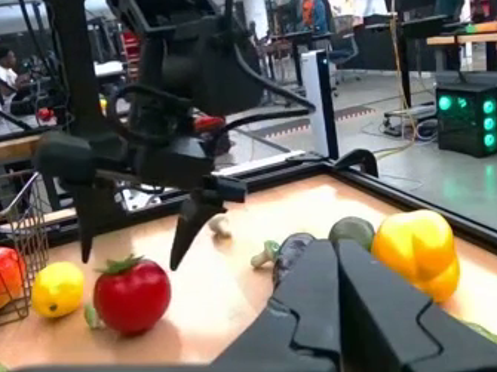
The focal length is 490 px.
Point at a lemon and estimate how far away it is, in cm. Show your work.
Position in the image: (58, 280)
Edge pixels: (57, 263), (57, 316)
Apparent size = 316 − 263 = 53 px
Physical size ≈ 5.6 cm
Depth = focal length × physical size ÷ apparent size = 490 × 5.6 ÷ 53 = 51.8 cm
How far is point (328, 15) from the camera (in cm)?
526.6
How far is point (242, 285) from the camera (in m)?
0.52
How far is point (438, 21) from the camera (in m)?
3.48
